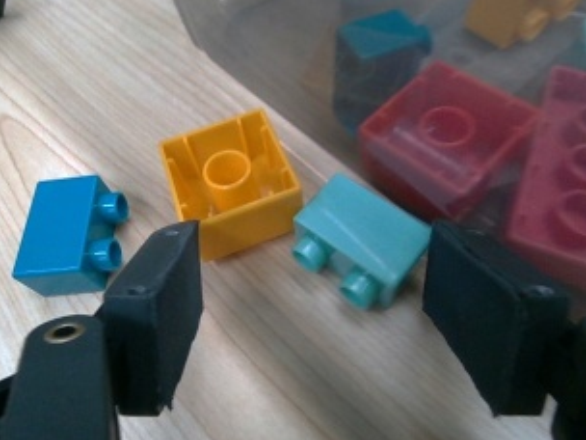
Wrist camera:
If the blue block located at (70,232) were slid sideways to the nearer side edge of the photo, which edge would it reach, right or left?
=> left
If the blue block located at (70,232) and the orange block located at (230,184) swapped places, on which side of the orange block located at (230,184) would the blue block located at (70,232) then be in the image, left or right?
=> right
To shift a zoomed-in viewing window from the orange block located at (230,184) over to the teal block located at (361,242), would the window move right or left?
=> right
